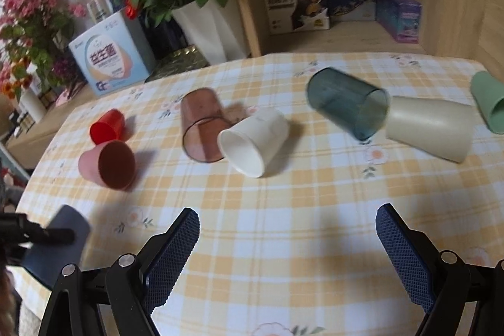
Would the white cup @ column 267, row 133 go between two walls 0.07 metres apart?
yep
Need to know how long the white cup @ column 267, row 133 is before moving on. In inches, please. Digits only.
3.3
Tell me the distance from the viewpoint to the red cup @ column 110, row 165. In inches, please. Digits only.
10.8
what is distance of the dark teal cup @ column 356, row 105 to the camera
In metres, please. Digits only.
0.251
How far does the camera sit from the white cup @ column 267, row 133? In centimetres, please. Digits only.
25.4
